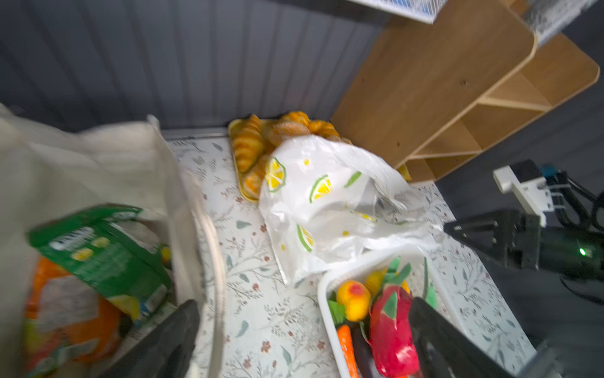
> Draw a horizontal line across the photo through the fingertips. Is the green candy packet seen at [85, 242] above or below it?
Above.
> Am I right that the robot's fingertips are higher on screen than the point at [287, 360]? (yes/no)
Yes.
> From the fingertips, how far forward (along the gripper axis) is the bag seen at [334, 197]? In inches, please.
15 inches.
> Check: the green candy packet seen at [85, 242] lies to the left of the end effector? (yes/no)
Yes.
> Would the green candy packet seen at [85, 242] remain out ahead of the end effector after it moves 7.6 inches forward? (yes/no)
No.
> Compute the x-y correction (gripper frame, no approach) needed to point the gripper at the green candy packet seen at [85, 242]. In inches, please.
10 inches to the left / 3 inches down.
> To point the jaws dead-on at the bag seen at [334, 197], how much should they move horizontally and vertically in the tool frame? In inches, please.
3 inches to the right / 6 inches down.
